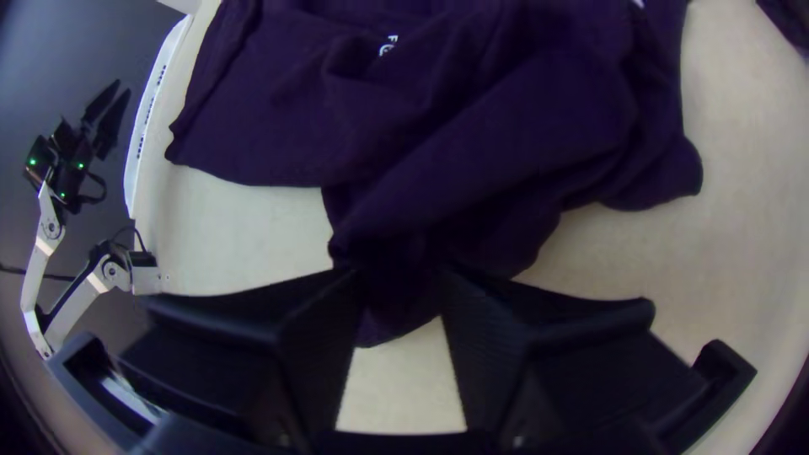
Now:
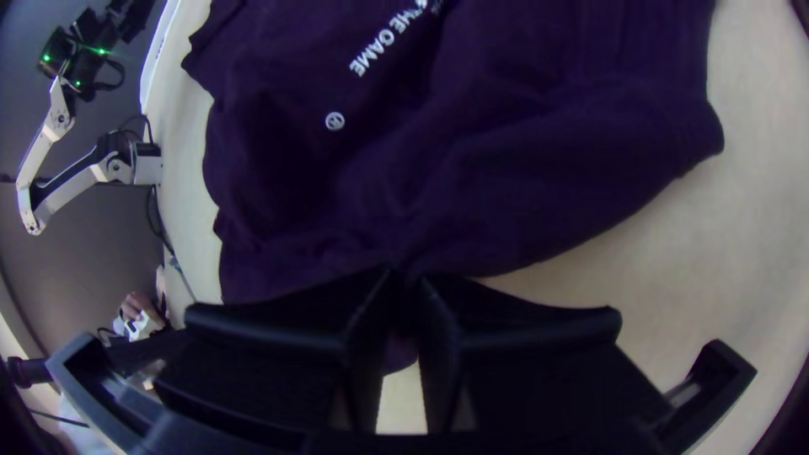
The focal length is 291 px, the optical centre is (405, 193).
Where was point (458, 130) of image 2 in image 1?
[486, 251]
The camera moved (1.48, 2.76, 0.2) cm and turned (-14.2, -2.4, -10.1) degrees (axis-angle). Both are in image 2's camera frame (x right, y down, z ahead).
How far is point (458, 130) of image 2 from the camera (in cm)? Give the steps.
Same point in image 1: (486, 251)
Lens distortion: small
Corrected for the turn = (486, 251) rotated by (14.2, 2.4, 10.1) degrees = (492, 193)
Disparity in y = 193 - 130 = 63 px
Pixels from centre = 193 - 193 = 0 px
Depth = (focal length * move down - pixels from centre * move ahead) / disparity = (291 * 2.76 - 0 * 0.2) / 63 = (803.16 - 0) / 63 = 803.16 / 63 = 12.7 cm
